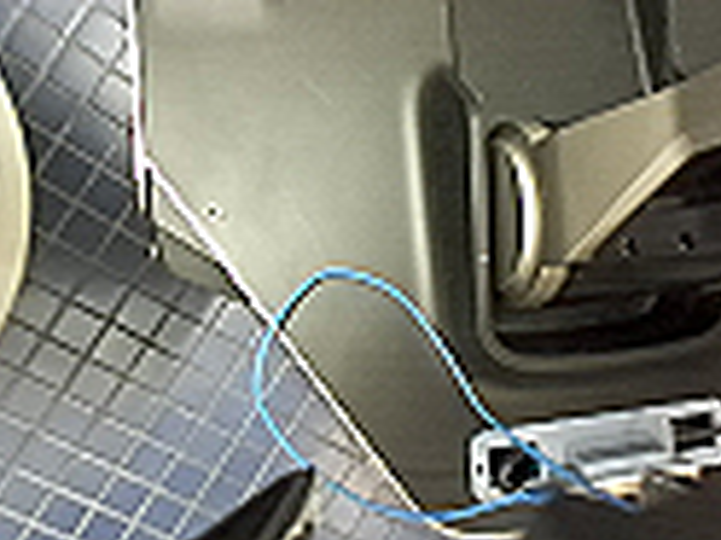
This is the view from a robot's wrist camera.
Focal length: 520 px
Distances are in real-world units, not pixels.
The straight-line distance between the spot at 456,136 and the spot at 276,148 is 12.7 centimetres.
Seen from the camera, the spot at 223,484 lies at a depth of 71.9 centimetres.
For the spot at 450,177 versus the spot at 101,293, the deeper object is the spot at 101,293.
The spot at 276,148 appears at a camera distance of 37.7 centimetres.
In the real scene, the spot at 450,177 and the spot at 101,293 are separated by 51.7 centimetres, point to point.
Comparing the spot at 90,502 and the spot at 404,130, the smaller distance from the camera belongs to the spot at 404,130.
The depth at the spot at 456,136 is 36.3 centimetres.
